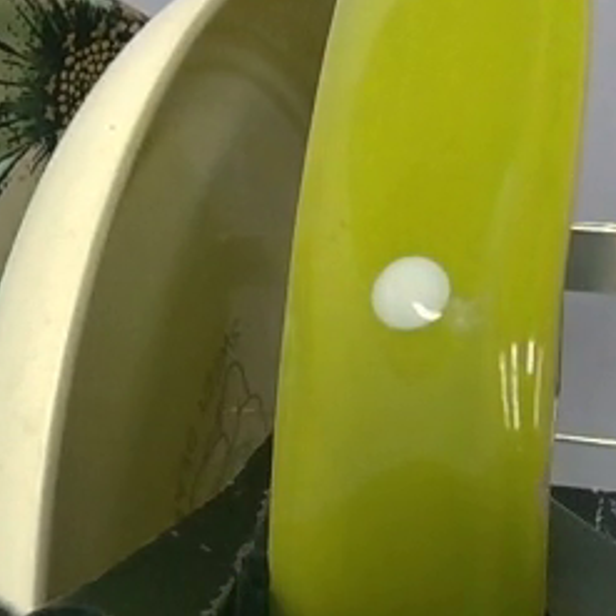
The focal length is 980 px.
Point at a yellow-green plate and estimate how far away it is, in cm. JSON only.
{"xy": [442, 153], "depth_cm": 8.4}
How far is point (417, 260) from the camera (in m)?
0.082
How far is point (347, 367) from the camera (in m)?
0.082
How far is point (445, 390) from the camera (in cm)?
7.9
